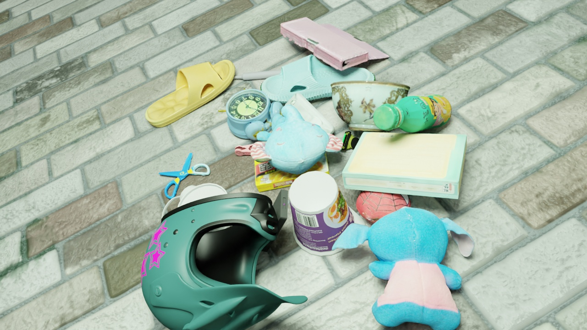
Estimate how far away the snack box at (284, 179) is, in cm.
87.3
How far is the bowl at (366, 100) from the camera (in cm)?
86.3
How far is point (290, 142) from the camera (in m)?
0.785
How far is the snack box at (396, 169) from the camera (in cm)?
75.2
